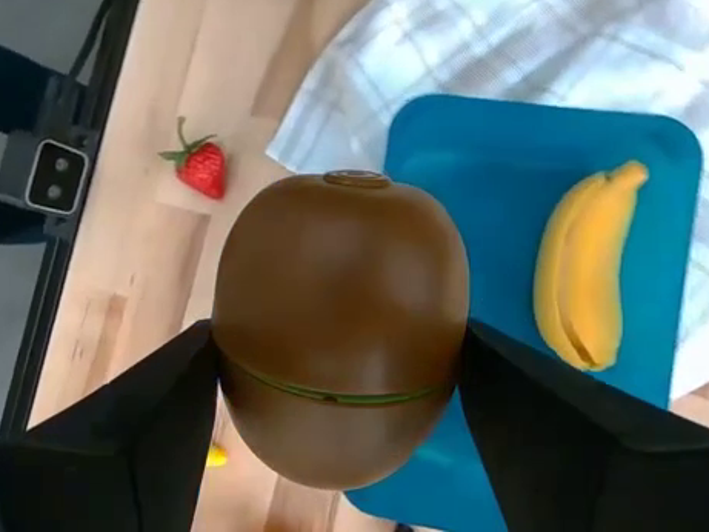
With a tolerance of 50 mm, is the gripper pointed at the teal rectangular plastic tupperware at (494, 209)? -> no
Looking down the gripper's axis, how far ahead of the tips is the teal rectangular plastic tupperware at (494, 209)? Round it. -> Still 17 cm.
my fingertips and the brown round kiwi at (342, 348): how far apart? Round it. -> The gap is 3 cm.
